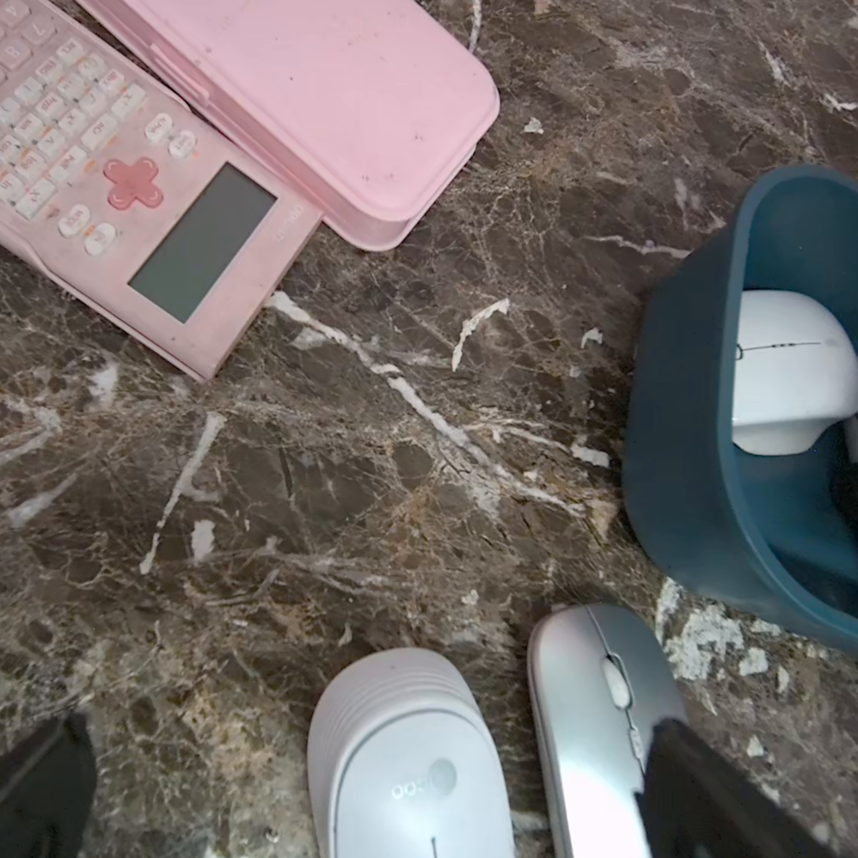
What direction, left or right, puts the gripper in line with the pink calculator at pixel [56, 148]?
left
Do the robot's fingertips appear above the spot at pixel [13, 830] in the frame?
yes
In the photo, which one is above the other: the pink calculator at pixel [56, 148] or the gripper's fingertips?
the pink calculator at pixel [56, 148]
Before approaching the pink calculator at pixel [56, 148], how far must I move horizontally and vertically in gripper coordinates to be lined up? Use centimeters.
left by 10.5 cm; up by 7.7 cm
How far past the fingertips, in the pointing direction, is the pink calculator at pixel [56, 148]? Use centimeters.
~15.3 cm
